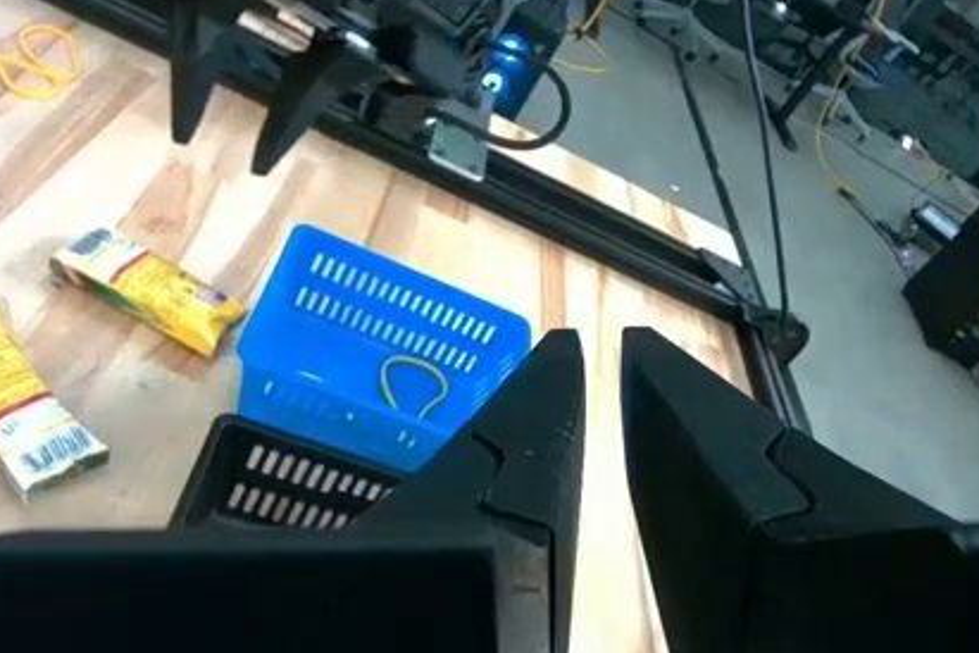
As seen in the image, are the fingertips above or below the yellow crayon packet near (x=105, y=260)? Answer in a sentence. The fingertips appear below the yellow crayon packet near (x=105, y=260) in the image.
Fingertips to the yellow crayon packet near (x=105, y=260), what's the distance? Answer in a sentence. From the end effector fingertips to the yellow crayon packet near (x=105, y=260) it is 378mm.
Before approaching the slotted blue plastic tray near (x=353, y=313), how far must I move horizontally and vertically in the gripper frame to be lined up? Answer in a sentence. To center the slotted blue plastic tray near (x=353, y=313) on the tool axis, the gripper moves 126mm to the left and 151mm down.
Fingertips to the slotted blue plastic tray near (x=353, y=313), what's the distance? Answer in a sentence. From the end effector fingertips to the slotted blue plastic tray near (x=353, y=313) it is 381mm.
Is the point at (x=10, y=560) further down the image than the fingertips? Yes.
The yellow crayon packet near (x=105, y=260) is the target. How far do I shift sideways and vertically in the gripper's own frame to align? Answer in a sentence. The alignment correction needed for the yellow crayon packet near (x=105, y=260) in gripper coordinates is 240mm to the left and 97mm down.
